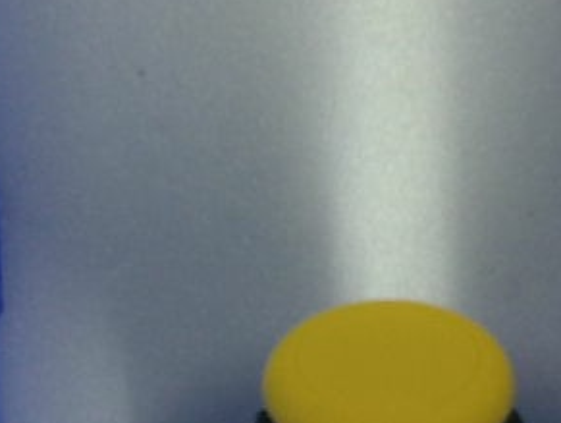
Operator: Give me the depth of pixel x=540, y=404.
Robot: 19.2cm
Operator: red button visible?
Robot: no
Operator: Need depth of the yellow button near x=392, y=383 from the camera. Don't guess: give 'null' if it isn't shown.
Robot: 14.7cm
